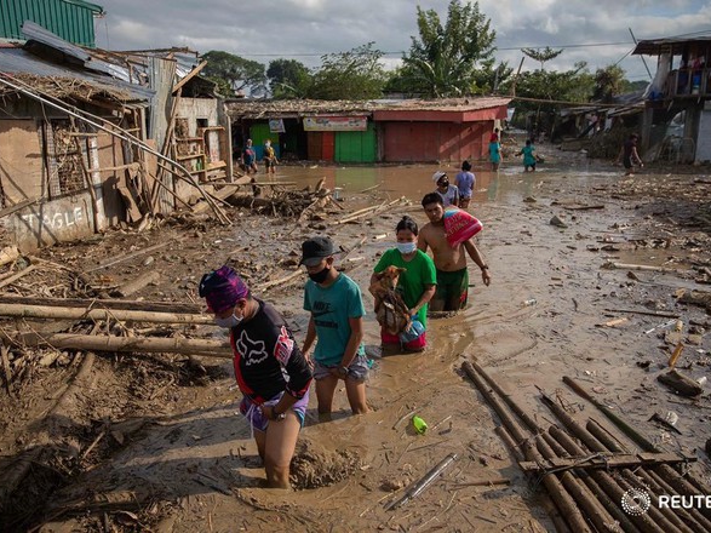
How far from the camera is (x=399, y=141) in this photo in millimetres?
30346

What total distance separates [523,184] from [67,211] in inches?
636

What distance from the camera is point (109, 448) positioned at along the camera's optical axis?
14.2 ft

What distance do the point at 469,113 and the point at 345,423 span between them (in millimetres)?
26275

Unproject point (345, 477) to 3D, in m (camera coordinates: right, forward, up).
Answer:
(-0.07, 3.90, -1.51)

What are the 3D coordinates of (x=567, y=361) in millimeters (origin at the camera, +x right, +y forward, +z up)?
(2261, 5823, -1013)

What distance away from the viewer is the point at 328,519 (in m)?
3.46

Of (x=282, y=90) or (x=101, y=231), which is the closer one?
(x=101, y=231)

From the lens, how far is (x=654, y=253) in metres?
10.3

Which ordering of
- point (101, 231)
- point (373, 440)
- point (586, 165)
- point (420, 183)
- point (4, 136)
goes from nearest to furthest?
point (373, 440)
point (4, 136)
point (101, 231)
point (420, 183)
point (586, 165)

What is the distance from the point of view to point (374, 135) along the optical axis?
30329mm

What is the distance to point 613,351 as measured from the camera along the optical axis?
19.8ft

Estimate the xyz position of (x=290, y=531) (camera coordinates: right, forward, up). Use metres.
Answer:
(-0.40, 3.35, -1.62)

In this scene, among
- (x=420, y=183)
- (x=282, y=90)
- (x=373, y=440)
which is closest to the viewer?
(x=373, y=440)

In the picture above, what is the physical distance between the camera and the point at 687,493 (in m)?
3.48

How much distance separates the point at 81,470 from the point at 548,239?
10046 millimetres

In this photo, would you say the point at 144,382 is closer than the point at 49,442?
No

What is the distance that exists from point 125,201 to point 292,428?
33.8 feet

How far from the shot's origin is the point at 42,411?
4.56 meters

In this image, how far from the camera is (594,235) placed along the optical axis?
12013mm

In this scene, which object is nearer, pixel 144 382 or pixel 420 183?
pixel 144 382

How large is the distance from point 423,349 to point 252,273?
3.91m

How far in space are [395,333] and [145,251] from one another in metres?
6.40
